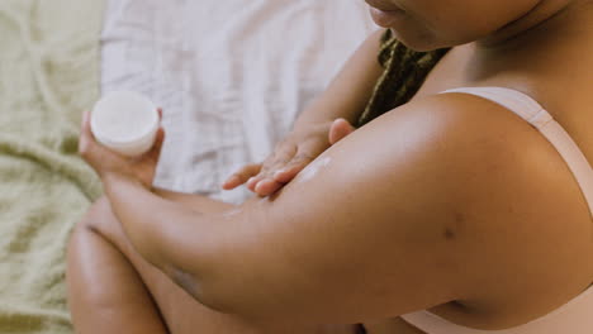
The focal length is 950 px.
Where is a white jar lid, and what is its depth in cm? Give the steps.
Pixel: (124, 122)
Edge pixels: (93, 111), (156, 130)
Size in the image = sqrt((156 - 93)^2 + (130 - 111)^2) = 66 px
True size: about 6.8 cm
Depth = focal length * true size / size in the image = 950 * 6.8 / 66 = 97.9 cm
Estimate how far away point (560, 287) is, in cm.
67.8
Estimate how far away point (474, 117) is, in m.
0.648
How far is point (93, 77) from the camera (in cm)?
113.6
